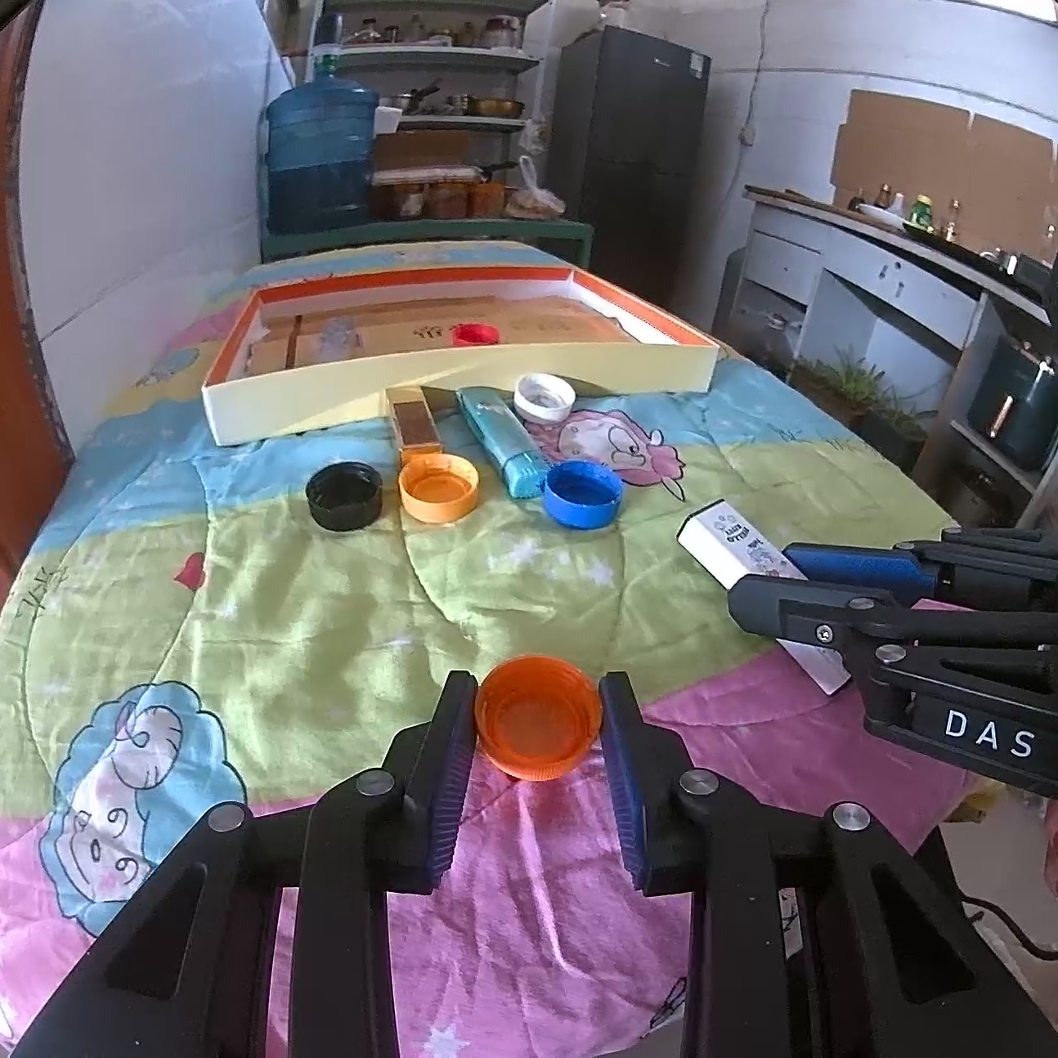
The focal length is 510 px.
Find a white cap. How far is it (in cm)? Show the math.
Location: (544, 396)
Opposite edges: (513, 390), (571, 407)
Size in the image = √((571 - 513)² + (407 - 390)²) = 60 px
Actual size ≈ 3.2 cm
Distance from the camera = focal length · actual size / size in the image = 510 · 3.2 / 60 = 27.2 cm
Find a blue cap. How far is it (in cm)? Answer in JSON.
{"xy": [581, 494], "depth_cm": 20.3}
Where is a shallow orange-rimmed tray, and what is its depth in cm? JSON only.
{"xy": [461, 366], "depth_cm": 24.1}
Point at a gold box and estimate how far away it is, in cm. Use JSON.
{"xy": [414, 421], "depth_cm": 21.1}
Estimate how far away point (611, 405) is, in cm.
26.7
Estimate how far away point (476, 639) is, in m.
0.149
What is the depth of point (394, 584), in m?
0.163
